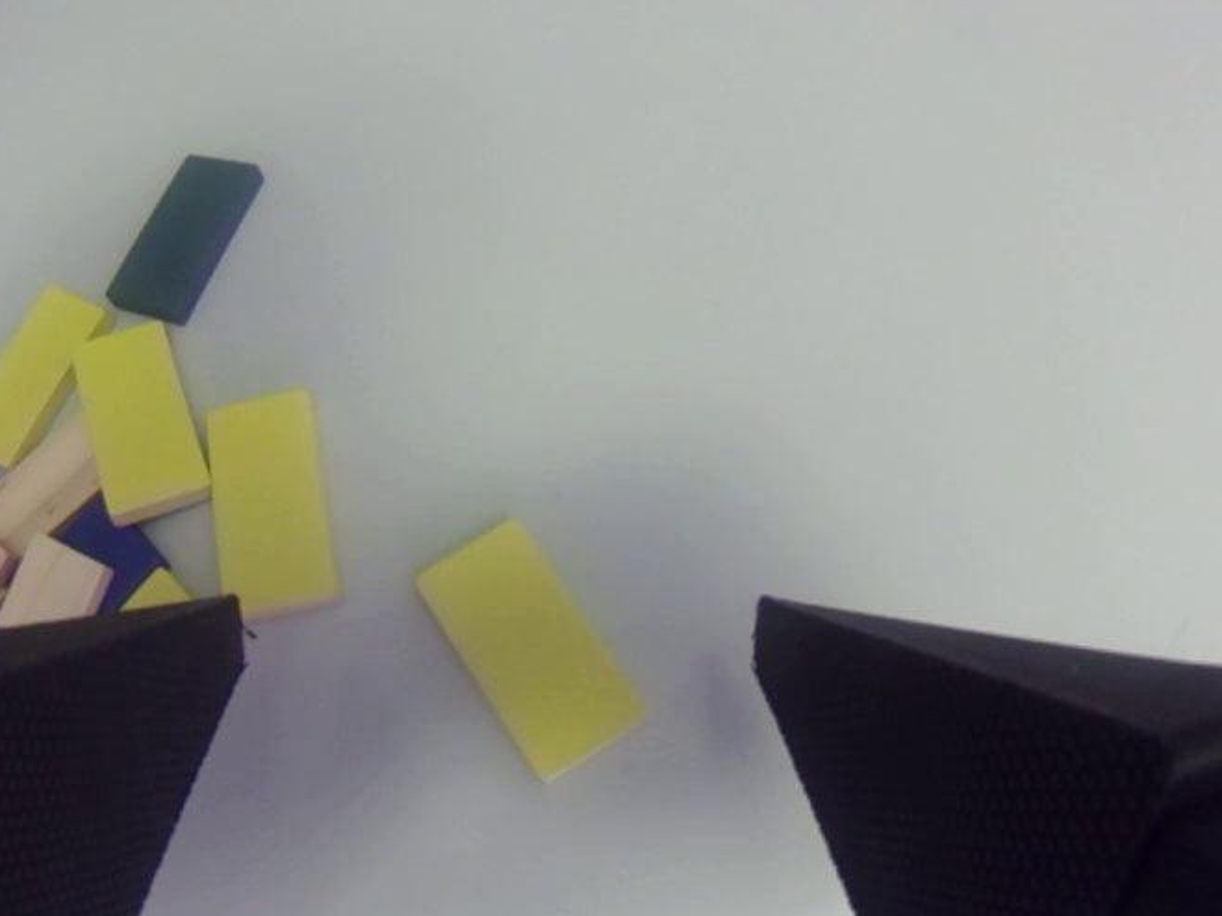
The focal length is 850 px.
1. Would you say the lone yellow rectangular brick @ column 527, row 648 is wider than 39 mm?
No
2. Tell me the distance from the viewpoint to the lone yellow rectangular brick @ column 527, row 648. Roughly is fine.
~0.14 m
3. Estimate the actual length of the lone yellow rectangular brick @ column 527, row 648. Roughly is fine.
~0.04 m
